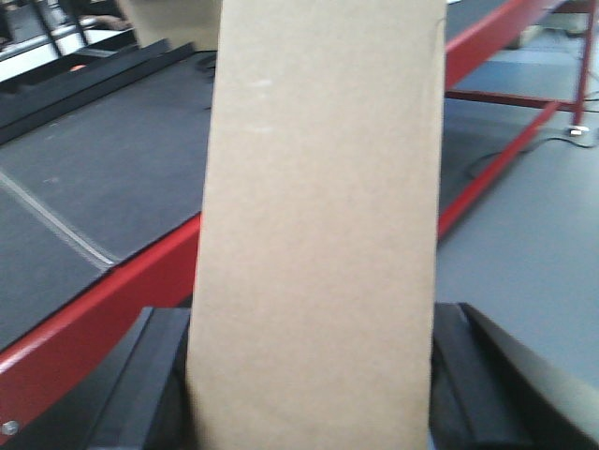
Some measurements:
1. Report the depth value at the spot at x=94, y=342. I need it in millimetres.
approximately 674 millimetres
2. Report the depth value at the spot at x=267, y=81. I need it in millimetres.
approximately 96 millimetres
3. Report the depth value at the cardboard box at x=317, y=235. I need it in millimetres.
approximately 90 millimetres
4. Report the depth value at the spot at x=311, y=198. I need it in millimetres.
approximately 91 millimetres
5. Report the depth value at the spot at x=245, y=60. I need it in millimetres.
approximately 97 millimetres
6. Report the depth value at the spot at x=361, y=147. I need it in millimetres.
approximately 92 millimetres
